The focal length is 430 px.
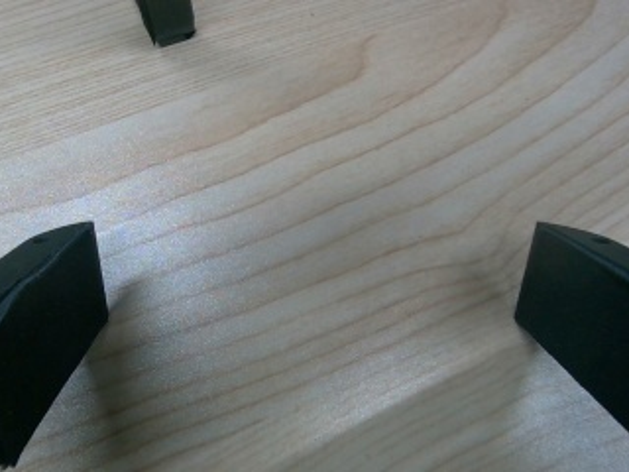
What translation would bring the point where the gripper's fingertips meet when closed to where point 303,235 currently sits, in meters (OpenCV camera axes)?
(-0.001, -0.008, -0.035)

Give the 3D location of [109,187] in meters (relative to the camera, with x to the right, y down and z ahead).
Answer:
(-0.039, -0.009, 0.078)

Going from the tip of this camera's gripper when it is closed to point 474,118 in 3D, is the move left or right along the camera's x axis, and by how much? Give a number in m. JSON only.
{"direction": "right", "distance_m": 0.035}

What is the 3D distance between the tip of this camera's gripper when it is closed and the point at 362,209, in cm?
3.6

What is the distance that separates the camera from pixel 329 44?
98mm

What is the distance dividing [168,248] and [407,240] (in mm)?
44

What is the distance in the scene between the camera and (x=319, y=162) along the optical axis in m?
0.085

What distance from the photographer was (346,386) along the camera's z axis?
0.069 metres

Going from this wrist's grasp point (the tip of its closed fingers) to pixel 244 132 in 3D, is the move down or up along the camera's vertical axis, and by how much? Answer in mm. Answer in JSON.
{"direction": "up", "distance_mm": 29}

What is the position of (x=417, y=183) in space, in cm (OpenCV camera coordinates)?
(2.0, -1.0, 8.5)

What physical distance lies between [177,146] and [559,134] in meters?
0.079

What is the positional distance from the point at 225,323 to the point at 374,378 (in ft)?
0.085

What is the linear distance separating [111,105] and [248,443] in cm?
7.1

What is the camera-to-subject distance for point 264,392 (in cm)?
6.7

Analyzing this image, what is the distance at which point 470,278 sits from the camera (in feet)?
0.258

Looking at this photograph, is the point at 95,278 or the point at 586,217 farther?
the point at 586,217

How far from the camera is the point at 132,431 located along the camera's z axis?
0.063 metres

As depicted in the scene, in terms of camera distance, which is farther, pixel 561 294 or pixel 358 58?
pixel 358 58

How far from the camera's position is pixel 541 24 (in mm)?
107

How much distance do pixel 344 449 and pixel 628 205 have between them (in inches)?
2.82

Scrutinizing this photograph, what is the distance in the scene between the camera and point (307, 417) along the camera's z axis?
0.066m

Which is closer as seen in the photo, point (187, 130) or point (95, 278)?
point (95, 278)

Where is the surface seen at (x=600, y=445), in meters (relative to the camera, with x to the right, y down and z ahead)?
(0.044, 0.033, 0.070)

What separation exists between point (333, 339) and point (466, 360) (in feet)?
0.073

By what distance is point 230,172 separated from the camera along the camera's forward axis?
0.270 feet
